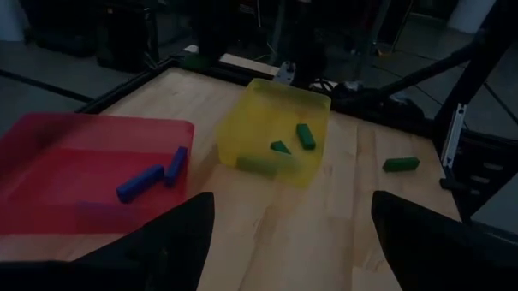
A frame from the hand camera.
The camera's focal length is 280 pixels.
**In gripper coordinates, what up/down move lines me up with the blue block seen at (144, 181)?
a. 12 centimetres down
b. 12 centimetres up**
a. 12 centimetres down

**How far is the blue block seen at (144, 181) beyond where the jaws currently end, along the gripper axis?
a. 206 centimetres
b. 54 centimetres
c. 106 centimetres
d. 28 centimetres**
d. 28 centimetres

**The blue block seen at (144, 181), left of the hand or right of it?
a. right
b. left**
b. left

